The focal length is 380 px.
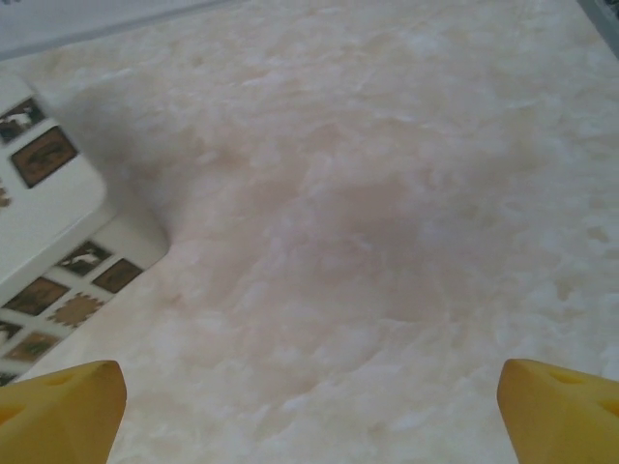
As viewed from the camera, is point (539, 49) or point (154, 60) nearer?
point (539, 49)

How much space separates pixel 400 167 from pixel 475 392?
0.169 m

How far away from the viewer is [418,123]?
31.8 cm

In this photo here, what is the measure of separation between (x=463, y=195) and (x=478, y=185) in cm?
1.4

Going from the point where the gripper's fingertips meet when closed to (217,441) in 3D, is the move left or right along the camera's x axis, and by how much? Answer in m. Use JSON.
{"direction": "left", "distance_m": 0.059}

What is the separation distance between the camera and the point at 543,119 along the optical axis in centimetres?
30.0

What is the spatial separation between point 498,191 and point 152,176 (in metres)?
0.288

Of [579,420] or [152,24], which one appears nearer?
[579,420]

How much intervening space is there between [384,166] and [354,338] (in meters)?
0.138

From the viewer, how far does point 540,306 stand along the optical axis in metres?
0.240

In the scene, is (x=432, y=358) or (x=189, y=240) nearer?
(x=432, y=358)

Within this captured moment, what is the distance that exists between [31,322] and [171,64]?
11.37 inches

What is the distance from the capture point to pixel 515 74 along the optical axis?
324 millimetres

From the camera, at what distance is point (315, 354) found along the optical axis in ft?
0.824

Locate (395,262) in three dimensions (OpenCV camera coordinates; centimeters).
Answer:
(6.0, 1.9, 26.9)

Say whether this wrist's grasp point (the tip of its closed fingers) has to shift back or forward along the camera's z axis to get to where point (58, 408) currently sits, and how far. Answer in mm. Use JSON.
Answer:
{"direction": "back", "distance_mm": 23}

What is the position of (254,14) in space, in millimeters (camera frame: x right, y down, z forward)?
(-61, -246, 418)

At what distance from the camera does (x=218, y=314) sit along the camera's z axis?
0.274 metres

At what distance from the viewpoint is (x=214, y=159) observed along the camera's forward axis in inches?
13.30

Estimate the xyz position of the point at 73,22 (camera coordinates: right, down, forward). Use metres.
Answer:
(-0.297, -0.268, 0.472)

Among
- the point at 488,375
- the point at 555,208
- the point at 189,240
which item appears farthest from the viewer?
the point at 189,240

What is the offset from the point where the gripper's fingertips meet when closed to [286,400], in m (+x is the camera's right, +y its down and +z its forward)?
(-0.015, 0.070, 0.148)

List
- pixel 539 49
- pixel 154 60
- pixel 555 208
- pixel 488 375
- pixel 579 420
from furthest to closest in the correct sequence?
pixel 154 60
pixel 539 49
pixel 555 208
pixel 488 375
pixel 579 420

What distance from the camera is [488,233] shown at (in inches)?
10.52

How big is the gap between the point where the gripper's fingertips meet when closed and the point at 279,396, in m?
0.166

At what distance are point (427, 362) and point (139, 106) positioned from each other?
0.355 m

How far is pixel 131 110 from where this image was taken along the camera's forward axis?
15.10 inches
